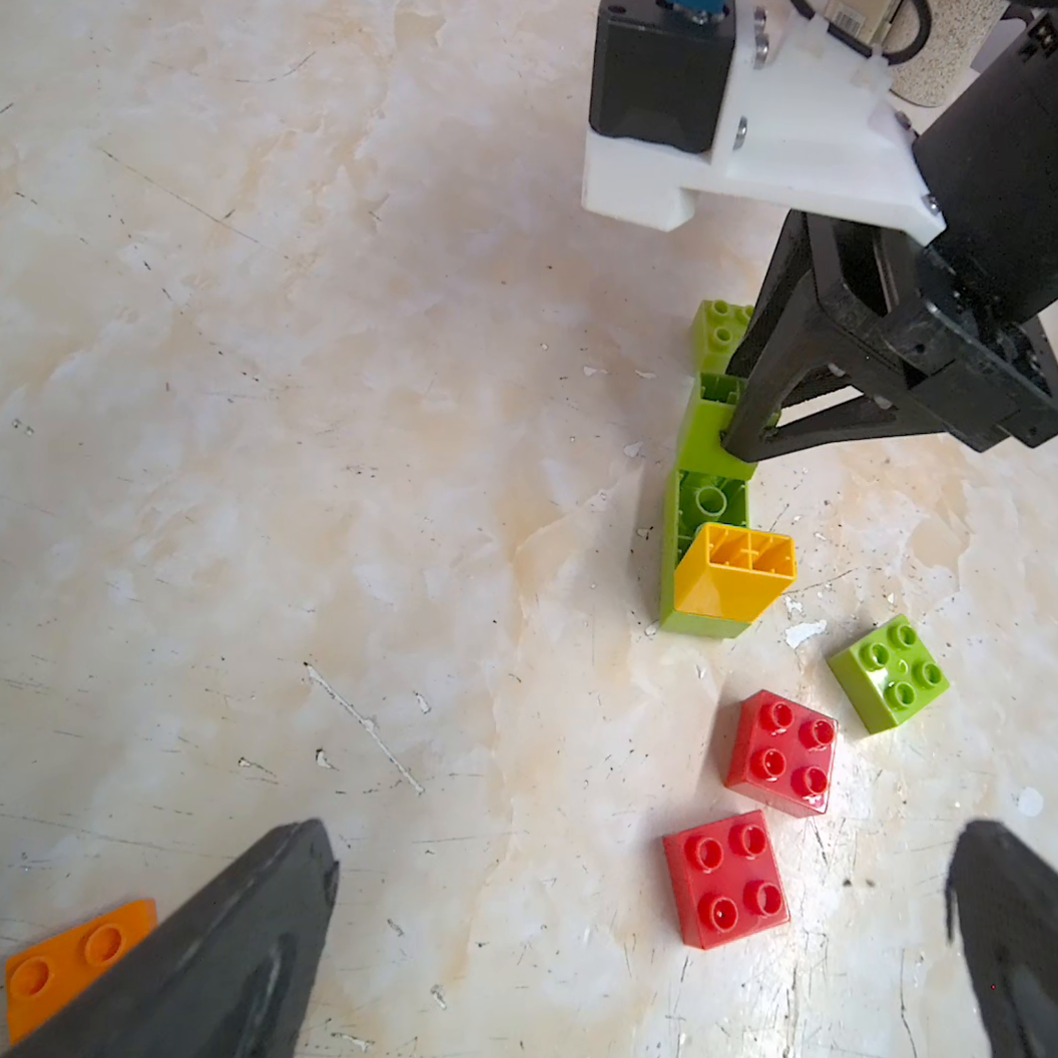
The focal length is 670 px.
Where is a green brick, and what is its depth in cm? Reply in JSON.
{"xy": [888, 675], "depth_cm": 26.3}
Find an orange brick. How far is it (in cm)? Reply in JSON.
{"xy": [76, 958], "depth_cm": 17.9}
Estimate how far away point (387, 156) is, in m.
0.352
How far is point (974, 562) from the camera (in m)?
0.322
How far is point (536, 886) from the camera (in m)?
0.219
